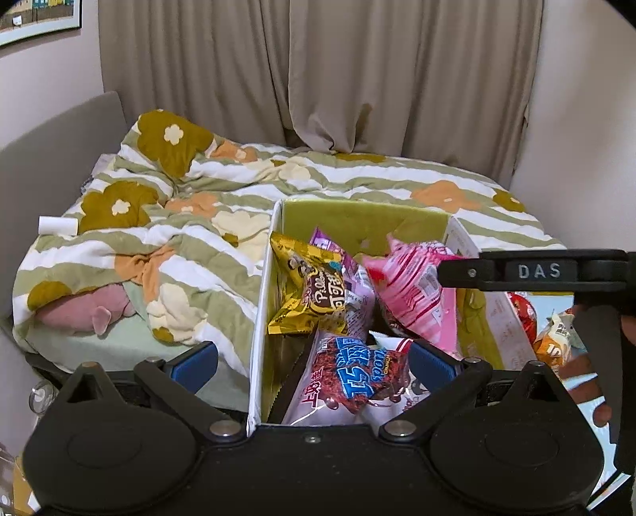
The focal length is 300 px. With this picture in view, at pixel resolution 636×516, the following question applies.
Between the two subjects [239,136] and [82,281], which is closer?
[82,281]

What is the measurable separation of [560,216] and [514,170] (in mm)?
451

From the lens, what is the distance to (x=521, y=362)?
227mm

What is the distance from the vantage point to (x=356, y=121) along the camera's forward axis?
120.0 cm

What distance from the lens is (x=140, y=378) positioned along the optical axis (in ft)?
0.260

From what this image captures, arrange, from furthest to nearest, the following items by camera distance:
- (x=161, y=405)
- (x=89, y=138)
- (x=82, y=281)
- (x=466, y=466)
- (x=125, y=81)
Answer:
(x=125, y=81) > (x=89, y=138) > (x=82, y=281) > (x=161, y=405) > (x=466, y=466)

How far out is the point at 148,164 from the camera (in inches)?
36.26

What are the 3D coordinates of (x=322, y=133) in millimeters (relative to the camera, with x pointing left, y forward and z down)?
(-45, 1234, -643)

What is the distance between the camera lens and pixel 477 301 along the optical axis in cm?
31.5

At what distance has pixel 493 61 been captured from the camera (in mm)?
939

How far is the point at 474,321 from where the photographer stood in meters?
0.318

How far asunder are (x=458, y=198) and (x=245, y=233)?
0.794 metres

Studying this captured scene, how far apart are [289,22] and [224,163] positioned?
0.662m

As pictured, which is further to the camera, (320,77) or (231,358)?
(320,77)

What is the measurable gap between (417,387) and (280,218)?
247 mm

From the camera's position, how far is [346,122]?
1211mm

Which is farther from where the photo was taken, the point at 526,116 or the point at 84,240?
the point at 526,116

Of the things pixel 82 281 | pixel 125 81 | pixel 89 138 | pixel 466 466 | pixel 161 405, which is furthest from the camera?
pixel 125 81

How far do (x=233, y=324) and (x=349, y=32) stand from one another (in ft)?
3.957

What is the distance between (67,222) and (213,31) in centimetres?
101.0

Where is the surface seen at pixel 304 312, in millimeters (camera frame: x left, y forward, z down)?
(7, 243, 31)

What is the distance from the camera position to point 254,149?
47.56 inches

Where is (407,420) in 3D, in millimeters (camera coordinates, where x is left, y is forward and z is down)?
(-23, 64, 36)
